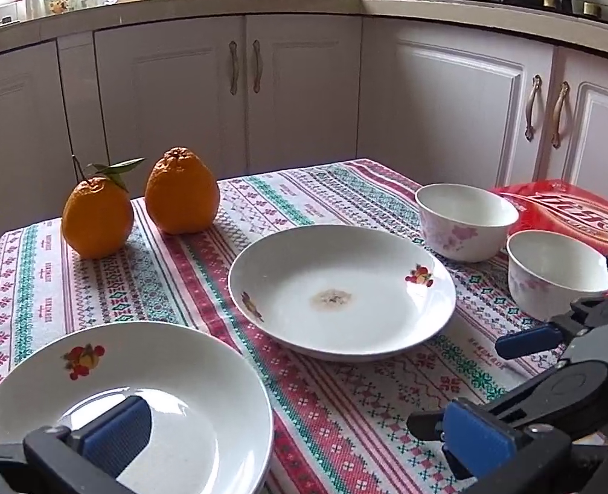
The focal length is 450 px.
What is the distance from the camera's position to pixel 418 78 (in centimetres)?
110.9

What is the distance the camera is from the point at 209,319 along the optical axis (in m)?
0.356

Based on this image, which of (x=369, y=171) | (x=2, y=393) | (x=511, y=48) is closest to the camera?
(x=2, y=393)

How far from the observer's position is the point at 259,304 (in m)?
0.358

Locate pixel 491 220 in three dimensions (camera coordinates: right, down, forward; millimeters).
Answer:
(206, -33, 468)

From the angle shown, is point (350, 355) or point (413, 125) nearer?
point (350, 355)

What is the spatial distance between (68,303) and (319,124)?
3.477 feet

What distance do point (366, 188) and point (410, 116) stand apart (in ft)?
2.188

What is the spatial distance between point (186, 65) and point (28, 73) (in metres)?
0.387

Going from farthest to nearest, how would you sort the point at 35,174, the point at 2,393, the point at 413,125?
the point at 413,125 → the point at 35,174 → the point at 2,393

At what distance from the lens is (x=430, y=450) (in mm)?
249

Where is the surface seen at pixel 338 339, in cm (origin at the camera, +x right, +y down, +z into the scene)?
(2.6, 6.9, 33.4)

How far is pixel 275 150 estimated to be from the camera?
4.172 feet

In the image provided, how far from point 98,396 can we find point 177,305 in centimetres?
12.0

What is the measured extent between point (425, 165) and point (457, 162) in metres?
0.123

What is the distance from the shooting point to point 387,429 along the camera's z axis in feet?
0.860

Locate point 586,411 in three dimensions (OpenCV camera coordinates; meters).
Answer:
(0.120, 0.066, 0.153)

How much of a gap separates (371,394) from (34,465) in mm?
245

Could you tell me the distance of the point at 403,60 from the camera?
3.721 ft

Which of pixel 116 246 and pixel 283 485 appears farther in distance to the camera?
pixel 116 246

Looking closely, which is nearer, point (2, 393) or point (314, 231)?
point (2, 393)

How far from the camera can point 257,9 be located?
40.32 inches

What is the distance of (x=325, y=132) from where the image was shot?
1.332 meters
